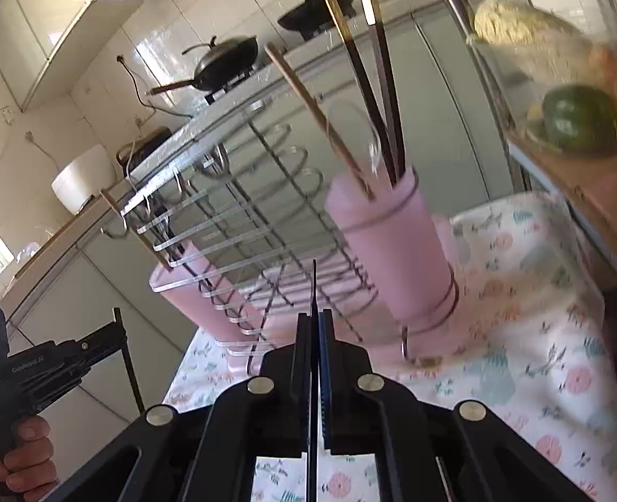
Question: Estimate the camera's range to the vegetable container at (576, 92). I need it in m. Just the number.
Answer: 0.239

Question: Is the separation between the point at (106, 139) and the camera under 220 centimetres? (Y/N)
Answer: Y

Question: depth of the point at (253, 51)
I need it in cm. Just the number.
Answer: 107.6

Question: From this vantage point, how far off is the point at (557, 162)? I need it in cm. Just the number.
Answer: 29.2

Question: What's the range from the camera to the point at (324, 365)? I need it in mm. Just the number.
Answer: 93

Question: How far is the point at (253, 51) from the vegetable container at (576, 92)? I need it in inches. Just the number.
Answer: 45.3

